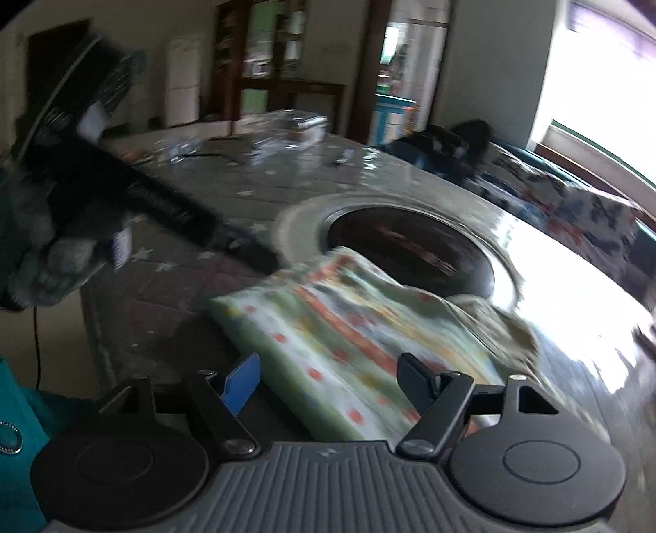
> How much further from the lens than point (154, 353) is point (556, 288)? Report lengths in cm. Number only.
15.1
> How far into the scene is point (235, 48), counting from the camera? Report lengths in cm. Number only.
338.5
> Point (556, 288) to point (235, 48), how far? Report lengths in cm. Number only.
494.9
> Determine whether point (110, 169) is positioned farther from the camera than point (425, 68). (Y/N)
N.
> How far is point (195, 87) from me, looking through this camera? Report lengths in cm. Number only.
344.7
